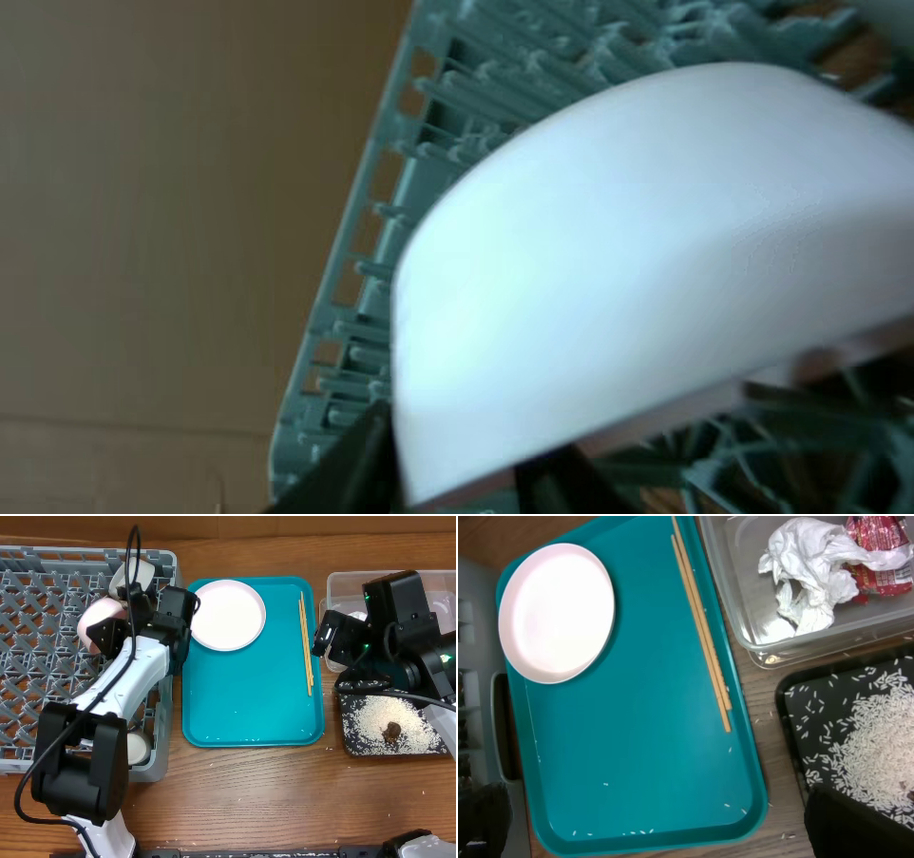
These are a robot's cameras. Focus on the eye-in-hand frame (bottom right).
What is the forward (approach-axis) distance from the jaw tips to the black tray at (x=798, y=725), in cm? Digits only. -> 19.8
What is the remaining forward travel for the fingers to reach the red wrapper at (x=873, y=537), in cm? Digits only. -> 23.3
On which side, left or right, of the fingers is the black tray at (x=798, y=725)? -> right
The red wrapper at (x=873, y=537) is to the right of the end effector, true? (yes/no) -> yes
